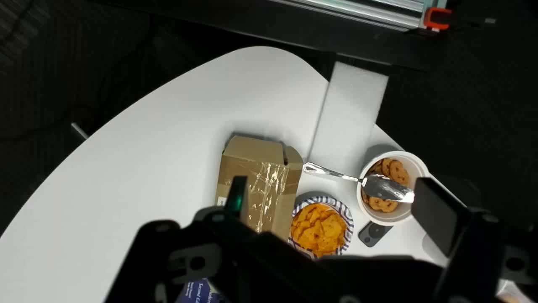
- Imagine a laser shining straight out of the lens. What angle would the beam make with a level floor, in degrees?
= 77
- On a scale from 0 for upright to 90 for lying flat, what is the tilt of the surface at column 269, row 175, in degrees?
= 81
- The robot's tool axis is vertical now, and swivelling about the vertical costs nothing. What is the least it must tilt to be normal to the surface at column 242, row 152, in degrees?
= 56
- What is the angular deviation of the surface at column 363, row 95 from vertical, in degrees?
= 90
